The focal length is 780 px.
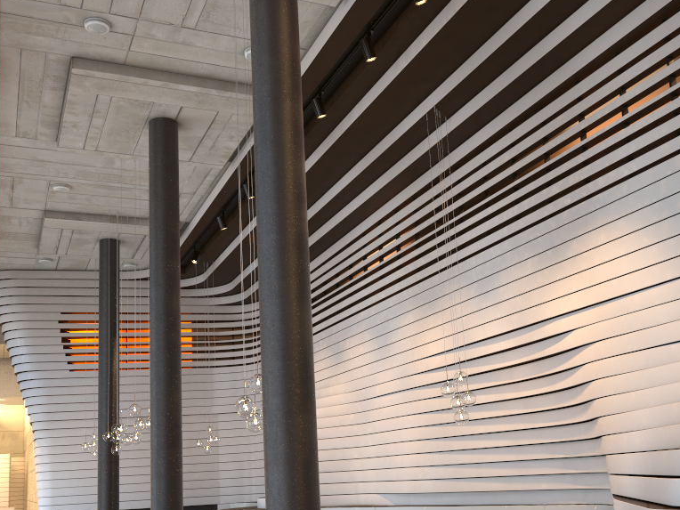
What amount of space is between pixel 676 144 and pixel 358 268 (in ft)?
22.2

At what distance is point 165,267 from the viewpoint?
384 inches

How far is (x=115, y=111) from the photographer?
33.1 ft

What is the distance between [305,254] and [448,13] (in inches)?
142

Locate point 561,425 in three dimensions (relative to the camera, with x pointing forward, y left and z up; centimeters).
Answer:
(896, -258, -199)

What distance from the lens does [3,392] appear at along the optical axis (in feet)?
91.3

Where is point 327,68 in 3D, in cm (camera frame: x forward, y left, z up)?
(918, 13, 212)

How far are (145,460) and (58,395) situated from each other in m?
2.36

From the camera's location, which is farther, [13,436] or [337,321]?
[13,436]

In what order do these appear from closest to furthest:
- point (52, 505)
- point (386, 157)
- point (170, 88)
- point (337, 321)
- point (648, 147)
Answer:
point (648, 147) < point (170, 88) < point (386, 157) < point (337, 321) < point (52, 505)

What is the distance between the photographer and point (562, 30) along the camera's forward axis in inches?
307

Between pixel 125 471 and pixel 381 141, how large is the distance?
33.5 feet

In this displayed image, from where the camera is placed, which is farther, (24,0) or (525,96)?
(525,96)

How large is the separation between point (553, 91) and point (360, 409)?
235 inches

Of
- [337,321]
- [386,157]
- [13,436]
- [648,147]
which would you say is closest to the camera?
[648,147]

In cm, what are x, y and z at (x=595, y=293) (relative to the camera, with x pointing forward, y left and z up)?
(756, -247, -37)

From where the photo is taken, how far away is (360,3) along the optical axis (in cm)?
799

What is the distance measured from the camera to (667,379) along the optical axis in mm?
6506

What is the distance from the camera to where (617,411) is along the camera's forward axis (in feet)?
23.2

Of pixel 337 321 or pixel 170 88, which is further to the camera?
pixel 337 321

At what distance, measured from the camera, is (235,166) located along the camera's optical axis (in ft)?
39.0

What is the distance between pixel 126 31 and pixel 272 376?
492cm

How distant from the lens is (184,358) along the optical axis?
17630 mm
